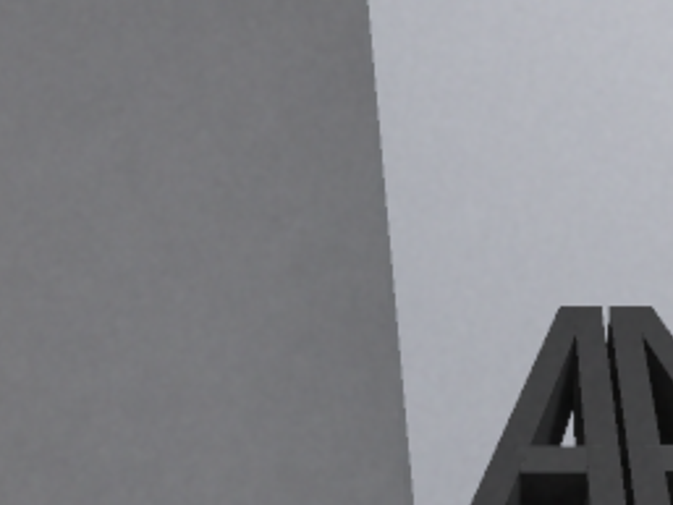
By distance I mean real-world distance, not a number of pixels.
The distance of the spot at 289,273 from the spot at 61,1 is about 0.42 m.
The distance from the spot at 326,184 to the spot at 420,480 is 0.97 m.
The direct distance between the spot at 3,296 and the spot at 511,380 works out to 1.06 m.
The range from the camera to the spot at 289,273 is 1.19 m.
